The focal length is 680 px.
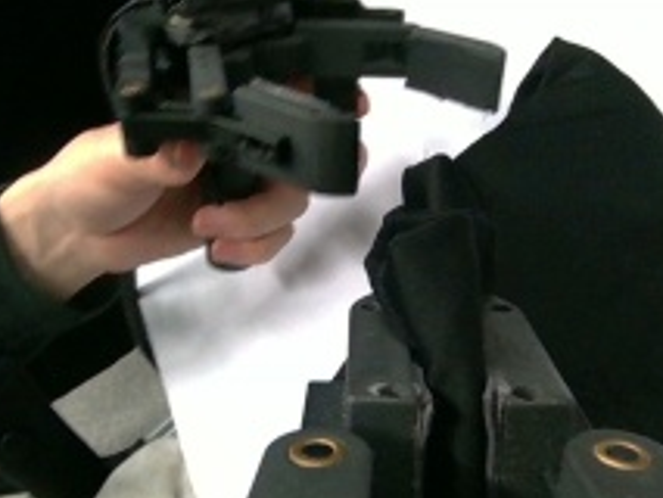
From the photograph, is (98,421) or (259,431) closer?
(259,431)

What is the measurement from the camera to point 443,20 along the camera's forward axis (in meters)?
0.428

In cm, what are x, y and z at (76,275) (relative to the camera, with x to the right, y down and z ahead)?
(-12.3, 1.3, 33.2)

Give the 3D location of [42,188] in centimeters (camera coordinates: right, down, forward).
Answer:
(-12.8, -2.6, 30.8)

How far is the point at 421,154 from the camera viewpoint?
0.341 m

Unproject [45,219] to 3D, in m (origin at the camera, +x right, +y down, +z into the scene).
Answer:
(-0.130, -0.013, 0.315)

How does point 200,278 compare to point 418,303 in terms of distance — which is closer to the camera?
point 418,303

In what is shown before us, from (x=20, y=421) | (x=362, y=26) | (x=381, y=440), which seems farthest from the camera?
(x=20, y=421)

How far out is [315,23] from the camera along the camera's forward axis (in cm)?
26.6

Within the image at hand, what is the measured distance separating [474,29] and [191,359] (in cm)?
24.4

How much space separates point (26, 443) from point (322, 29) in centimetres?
44.2

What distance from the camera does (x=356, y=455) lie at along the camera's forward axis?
69 mm

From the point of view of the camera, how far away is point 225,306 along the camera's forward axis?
1.190 ft

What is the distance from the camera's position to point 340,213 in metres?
0.353

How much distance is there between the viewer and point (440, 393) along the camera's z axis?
87 millimetres

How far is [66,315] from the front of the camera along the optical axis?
34.8 cm

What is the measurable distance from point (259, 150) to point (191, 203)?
0.120m

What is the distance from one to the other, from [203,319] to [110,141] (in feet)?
0.410

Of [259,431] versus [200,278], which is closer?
[259,431]

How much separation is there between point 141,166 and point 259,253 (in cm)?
6.6

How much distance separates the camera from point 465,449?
0.268 ft

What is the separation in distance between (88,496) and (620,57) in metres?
0.524

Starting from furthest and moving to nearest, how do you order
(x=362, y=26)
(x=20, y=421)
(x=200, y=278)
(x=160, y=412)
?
1. (x=160, y=412)
2. (x=20, y=421)
3. (x=200, y=278)
4. (x=362, y=26)
